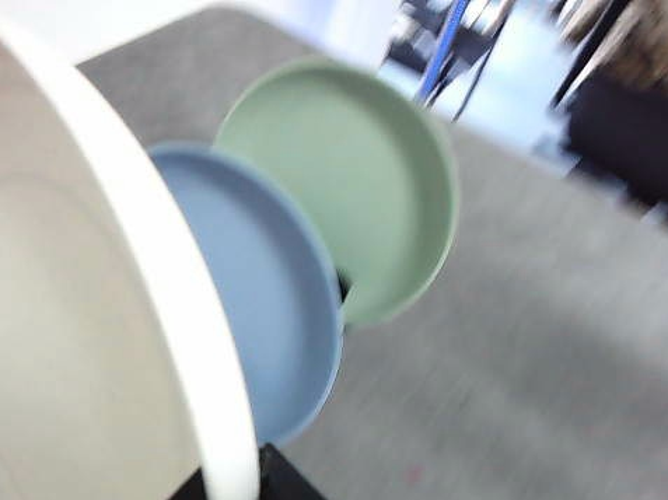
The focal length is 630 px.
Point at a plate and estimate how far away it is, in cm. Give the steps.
Pixel: (268, 259)
Edges: (219, 151), (317, 412)
Apparent span = sqrt((317 - 219)^2 + (412 - 151)^2) = 279 px
True span: about 16.1 cm
Distance from the camera = focal length * true span / apparent span = 630 * 16.1 / 279 = 36.4 cm
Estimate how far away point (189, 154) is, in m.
0.38
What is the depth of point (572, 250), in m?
0.66
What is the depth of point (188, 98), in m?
0.72
